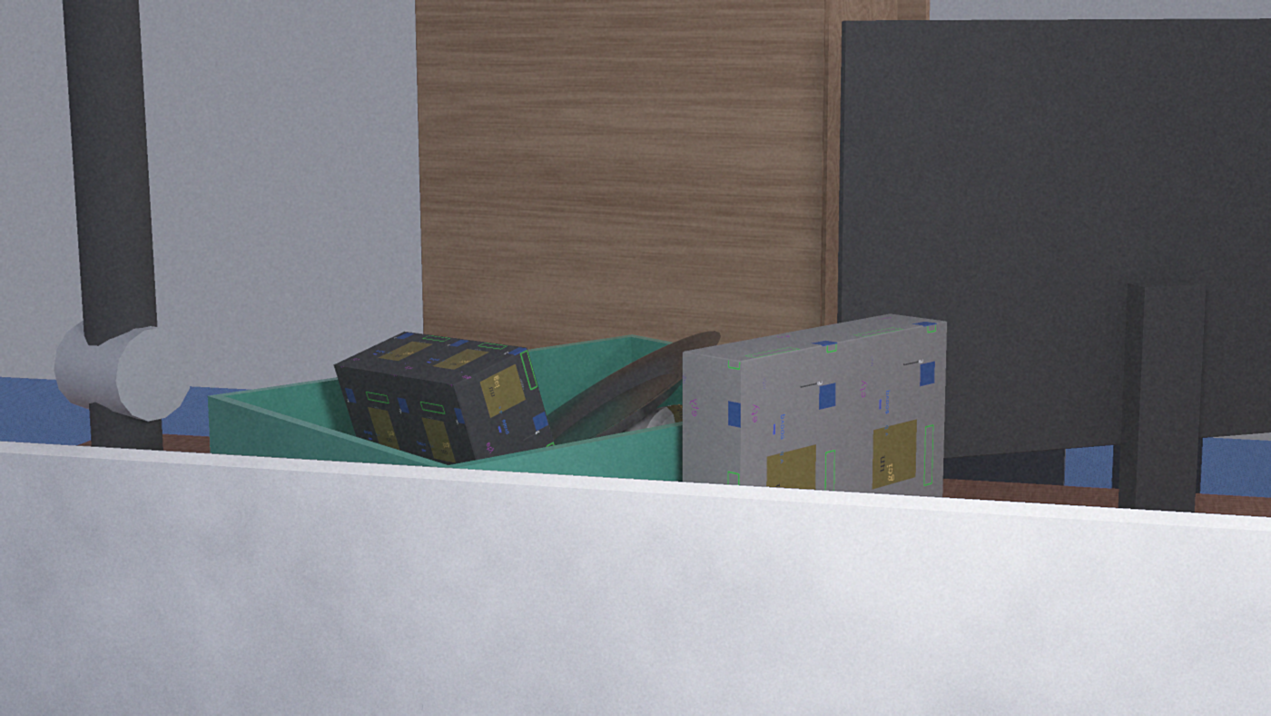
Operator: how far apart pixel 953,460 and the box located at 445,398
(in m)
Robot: 1.59 m.
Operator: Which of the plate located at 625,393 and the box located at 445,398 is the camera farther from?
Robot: The plate.
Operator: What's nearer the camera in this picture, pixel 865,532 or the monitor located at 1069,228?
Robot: Pixel 865,532.
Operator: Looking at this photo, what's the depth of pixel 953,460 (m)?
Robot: 2.70 m.
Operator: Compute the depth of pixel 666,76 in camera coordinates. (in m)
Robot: 1.71 m.
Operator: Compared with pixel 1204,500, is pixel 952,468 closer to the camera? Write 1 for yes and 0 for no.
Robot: 0
